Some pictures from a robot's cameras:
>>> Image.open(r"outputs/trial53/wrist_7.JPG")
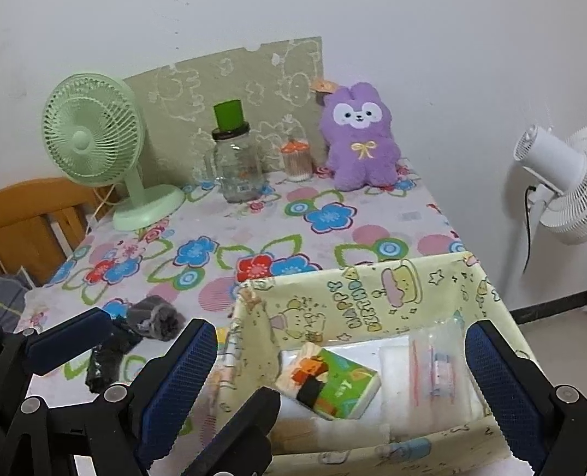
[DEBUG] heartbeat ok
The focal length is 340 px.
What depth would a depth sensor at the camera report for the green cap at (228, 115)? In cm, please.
approximately 55.2 centimeters
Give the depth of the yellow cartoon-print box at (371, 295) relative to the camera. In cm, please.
approximately 26.8 centimeters
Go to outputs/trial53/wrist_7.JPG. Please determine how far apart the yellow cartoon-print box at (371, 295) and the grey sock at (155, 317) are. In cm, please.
approximately 23.5 centimeters
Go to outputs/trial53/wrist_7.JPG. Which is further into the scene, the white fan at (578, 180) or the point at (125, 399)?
the white fan at (578, 180)
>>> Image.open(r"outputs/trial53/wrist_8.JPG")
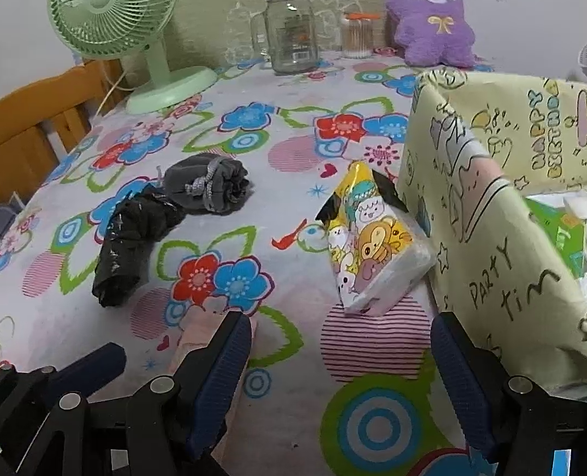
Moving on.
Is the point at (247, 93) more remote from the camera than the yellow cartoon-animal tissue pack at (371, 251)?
yes
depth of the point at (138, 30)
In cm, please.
approximately 36.8 centimeters
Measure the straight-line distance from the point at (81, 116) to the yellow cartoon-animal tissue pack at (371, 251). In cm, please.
approximately 77.6 centimeters
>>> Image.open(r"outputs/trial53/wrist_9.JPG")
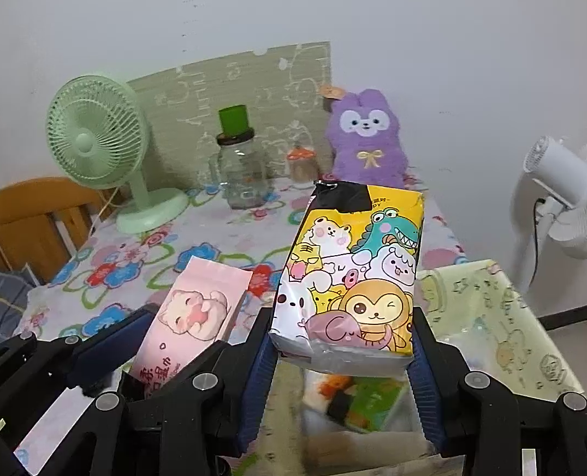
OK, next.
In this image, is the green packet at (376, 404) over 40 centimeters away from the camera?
no
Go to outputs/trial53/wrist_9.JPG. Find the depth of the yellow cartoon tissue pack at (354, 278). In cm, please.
approximately 10.7 centimeters
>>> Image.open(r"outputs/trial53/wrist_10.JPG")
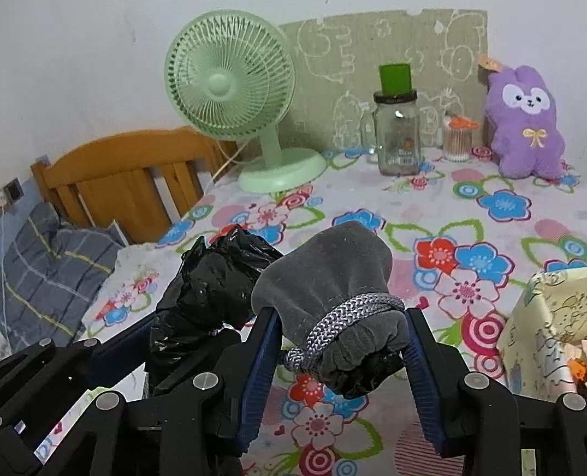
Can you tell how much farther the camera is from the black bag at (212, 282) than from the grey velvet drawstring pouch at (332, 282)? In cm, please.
approximately 3.0 centimeters
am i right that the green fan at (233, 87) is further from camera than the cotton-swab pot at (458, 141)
no
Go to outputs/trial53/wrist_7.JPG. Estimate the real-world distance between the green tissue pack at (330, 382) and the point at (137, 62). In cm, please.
approximately 71.8 centimeters
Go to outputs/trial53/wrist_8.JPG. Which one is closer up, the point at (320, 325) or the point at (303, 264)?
the point at (320, 325)
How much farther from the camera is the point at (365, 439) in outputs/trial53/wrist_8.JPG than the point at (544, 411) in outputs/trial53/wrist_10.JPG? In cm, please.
6.6 centimeters
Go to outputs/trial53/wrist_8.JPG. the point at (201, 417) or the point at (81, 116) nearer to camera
the point at (201, 417)
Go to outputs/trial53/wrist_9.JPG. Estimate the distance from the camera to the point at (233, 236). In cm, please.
approximately 54.2 centimeters
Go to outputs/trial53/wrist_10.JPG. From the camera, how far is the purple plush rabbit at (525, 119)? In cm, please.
approximately 42.1 centimeters
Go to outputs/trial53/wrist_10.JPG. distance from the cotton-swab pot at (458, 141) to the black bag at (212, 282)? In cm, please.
approximately 53.5 centimeters
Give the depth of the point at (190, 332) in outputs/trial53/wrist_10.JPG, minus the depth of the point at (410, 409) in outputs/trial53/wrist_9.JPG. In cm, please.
-9.2 centimeters
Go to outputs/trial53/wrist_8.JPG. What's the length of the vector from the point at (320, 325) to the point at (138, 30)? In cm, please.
approximately 45.2 centimeters
